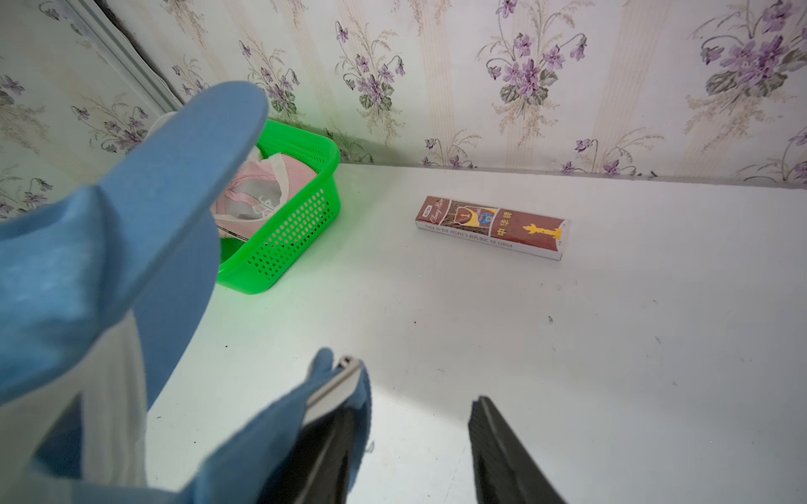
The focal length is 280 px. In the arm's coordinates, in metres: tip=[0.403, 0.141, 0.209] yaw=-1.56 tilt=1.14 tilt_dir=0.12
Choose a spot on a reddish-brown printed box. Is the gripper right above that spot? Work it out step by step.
Reddish-brown printed box: at (514, 229)
Where the gripper would land: (460, 460)
Gap right in the image ≈ 0.093 m
Gap up in the image ≈ 0.220 m
Image right, in the arm's axes = (cos(yaw), sin(yaw)) = (cos(-1.56), sin(-1.56)) = (0.011, -1.000)
Image up, in the arm's axes = (-sin(yaw), cos(yaw)) = (1.000, 0.011)
Move = gap right · image right + gap up · image up = 0.093 · (0.011, -1.000) + 0.220 · (1.000, 0.011) = (0.221, -0.091) m
Target = tip + move = (0.403, 0.141) + (0.221, -0.091) = (0.624, 0.050) m
Length of the move = √(0.221² + (-0.091)²) = 0.239 m
Lined up (within 0.02 m)? 0.239 ≥ 0.02, so no
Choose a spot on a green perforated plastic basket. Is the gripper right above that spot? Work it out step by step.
Green perforated plastic basket: at (256, 265)
Where the gripper would land: (460, 460)
Gap right in the image ≈ -0.239 m
Gap up in the image ≈ 0.196 m
Image right, in the arm's axes = (cos(yaw), sin(yaw)) = (cos(-1.56), sin(-1.56)) = (0.011, -1.000)
Image up, in the arm's axes = (-sin(yaw), cos(yaw)) = (1.000, 0.011)
Move = gap right · image right + gap up · image up = -0.239 · (0.011, -1.000) + 0.196 · (1.000, 0.011) = (0.193, 0.241) m
Target = tip + move = (0.403, 0.141) + (0.193, 0.241) = (0.596, 0.382) m
Length of the move = √(0.193² + 0.241²) = 0.309 m
Lined up (within 0.02 m)? 0.309 ≥ 0.02, so no
